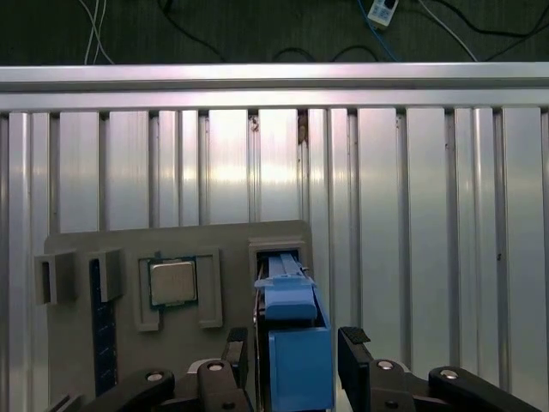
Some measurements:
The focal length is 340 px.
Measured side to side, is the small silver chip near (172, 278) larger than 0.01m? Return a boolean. True
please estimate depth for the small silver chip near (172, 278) The small silver chip near (172, 278) sits about 0.251m away.
